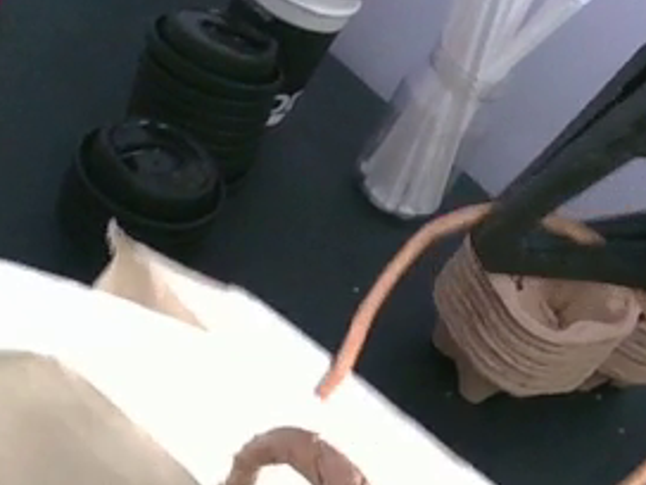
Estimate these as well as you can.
Query: Does the gap between the lens and the spot at [255, 217] exceed 50 cm?
Result: yes
Query: I'm wondering how far the spot at [632, 36] is from the spot at [412, 310]. No need to be exact.
Result: 30 cm
Query: camera to the spot at [511, 469] distance pls
No need to be exact.
Result: 58 cm
Query: Please report the distance between the lens and the spot at [556, 174]. No need to be exact.
Result: 26 cm
Query: Which is closest to the camera between the spot at [632, 36] and the spot at [412, 310]?
Result: the spot at [412, 310]
Query: how far away is the spot at [324, 13] from the camera in this shot
No need to be exact.
Result: 66 cm
Query: Depth of the spot at [252, 98] from the viewer? No need to be exact.
Result: 61 cm
